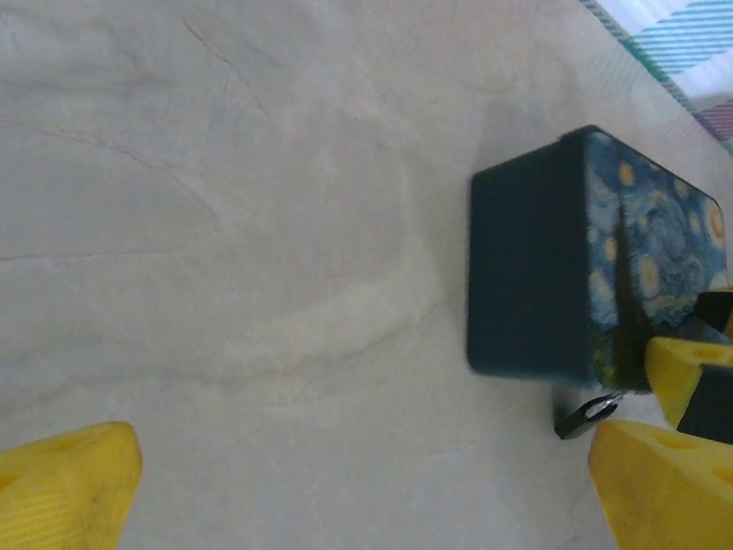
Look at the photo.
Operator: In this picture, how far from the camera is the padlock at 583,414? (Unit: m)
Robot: The padlock at 583,414 sits about 0.280 m away.
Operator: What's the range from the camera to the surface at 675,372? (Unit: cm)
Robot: The camera is 19.5 cm from the surface at 675,372.
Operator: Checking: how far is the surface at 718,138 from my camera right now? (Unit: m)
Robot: Roughly 0.590 m.
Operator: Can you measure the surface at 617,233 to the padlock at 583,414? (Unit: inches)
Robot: Straight line: 4.9 in.
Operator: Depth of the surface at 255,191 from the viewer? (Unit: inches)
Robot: The surface at 255,191 sits about 7.7 in away.
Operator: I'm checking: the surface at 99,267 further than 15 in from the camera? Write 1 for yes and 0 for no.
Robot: 0
